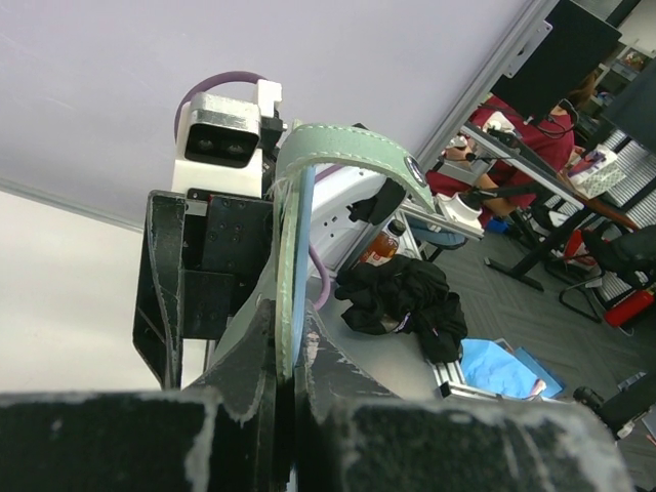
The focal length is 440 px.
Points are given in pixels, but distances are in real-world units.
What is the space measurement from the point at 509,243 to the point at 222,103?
13.646 ft

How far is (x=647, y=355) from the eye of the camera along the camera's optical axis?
3757mm

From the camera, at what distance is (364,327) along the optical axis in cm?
94.4

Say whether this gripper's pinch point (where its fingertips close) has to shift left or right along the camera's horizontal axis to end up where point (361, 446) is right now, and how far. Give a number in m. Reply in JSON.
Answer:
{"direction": "right", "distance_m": 0.016}

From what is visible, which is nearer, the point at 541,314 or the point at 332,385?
the point at 332,385

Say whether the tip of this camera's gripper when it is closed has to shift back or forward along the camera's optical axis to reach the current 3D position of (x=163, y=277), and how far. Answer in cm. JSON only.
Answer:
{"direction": "forward", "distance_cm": 9.2}

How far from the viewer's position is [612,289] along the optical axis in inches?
158.49

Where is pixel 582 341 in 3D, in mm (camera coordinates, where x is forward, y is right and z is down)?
(3359, 1844, 698)

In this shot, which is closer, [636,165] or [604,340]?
[604,340]

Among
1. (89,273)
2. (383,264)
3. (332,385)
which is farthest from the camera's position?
(383,264)

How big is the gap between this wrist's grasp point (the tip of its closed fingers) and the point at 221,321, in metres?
0.160

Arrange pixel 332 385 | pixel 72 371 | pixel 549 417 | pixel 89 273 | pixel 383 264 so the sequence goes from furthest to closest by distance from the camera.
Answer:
pixel 383 264
pixel 89 273
pixel 72 371
pixel 332 385
pixel 549 417

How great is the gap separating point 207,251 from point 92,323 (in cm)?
49.5

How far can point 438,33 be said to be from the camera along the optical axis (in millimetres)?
755

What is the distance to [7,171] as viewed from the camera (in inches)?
31.70

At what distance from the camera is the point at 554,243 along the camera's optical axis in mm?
3684

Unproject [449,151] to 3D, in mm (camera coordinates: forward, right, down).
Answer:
(1096, 290, -229)

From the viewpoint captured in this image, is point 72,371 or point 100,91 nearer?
point 72,371

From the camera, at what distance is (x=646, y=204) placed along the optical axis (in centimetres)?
393.6

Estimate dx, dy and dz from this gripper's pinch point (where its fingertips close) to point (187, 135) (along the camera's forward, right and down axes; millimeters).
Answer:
(108, -70, -84)

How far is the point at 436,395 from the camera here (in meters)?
0.932

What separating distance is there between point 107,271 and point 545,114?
0.933 meters

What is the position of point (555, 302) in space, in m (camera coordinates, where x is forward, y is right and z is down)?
(3.608, 1.769, 0.447)

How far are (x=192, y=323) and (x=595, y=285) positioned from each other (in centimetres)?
456.2

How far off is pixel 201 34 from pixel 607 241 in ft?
12.615

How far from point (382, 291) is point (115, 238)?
1.842 ft

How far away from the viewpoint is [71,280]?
0.693m
